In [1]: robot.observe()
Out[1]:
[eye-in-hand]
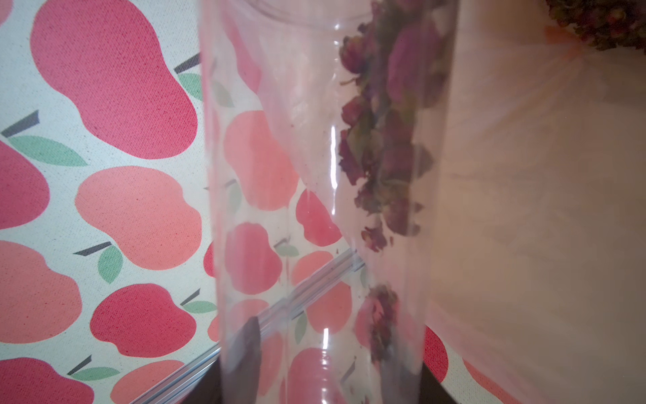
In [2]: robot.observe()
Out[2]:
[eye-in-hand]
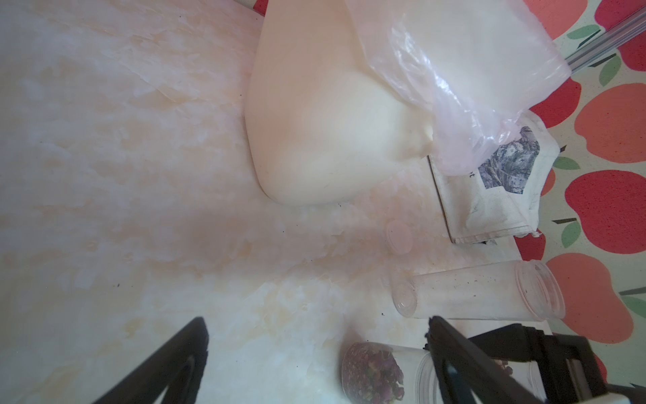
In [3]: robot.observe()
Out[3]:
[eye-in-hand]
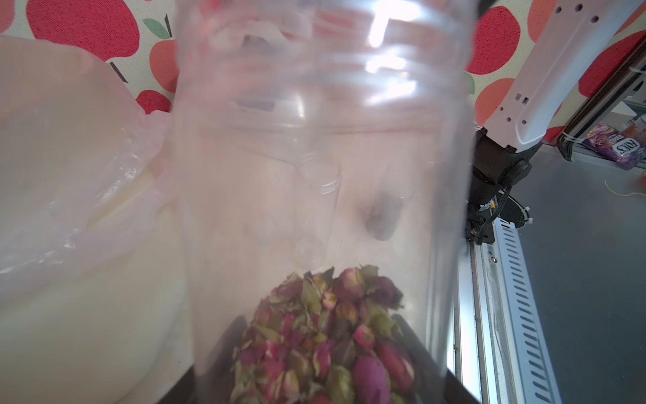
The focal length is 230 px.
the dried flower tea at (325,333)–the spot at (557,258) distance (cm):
52.6
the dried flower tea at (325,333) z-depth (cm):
8.1
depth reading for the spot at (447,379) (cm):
6.0
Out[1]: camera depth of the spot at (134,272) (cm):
39.0
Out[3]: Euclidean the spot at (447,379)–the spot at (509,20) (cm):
71.5
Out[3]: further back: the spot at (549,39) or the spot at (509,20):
spot at (509,20)
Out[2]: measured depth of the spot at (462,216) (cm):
48.7
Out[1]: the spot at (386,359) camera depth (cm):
7.9
